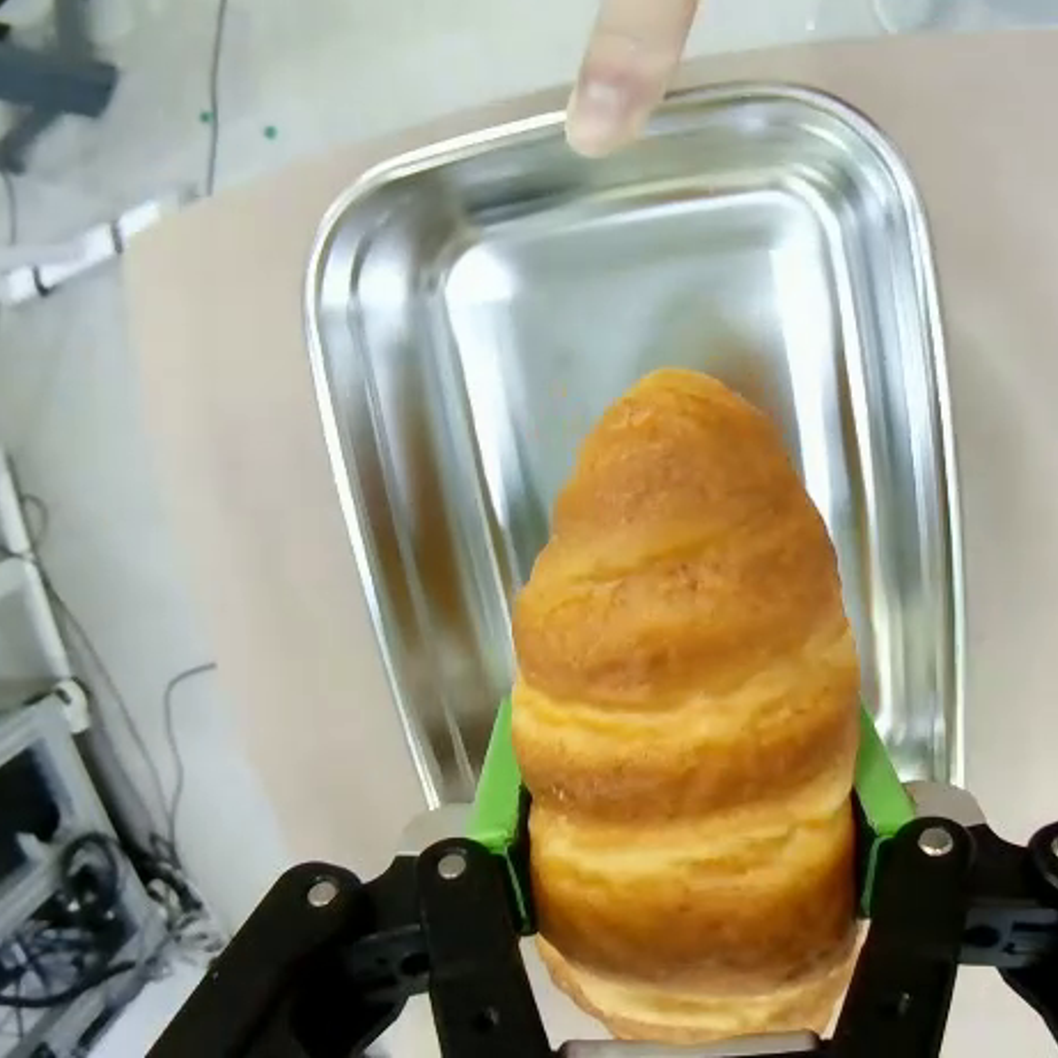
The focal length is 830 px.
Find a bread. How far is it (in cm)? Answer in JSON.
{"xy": [685, 689], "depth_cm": 10.4}
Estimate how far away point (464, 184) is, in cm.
16.9
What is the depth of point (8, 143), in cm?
114.3
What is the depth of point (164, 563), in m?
1.33
